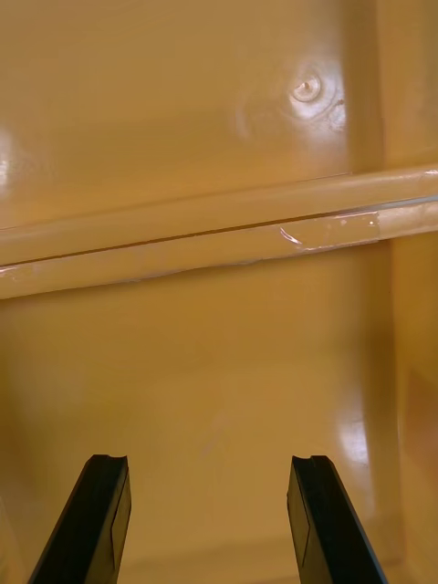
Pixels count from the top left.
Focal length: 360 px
So how far away from us is the bin wall @ <220, 243> in this picture? Use a full sentence. The bin wall @ <220, 243> is at a depth of 17.2 cm.
Work out how far the surface at <208, 194> is from the bin wall @ <220, 243>. Use a full sentence. From the surface at <208, 194> to the bin wall @ <220, 243> it is 6.9 cm.
Camera-to-surface at <69, 95> range? Use a full sentence. The scene depth at the surface at <69, 95> is 21.4 cm.
Distance of the surface at <324, 445> from the lens? Use a full sentence. The camera is separated from the surface at <324, 445> by 26.9 cm.
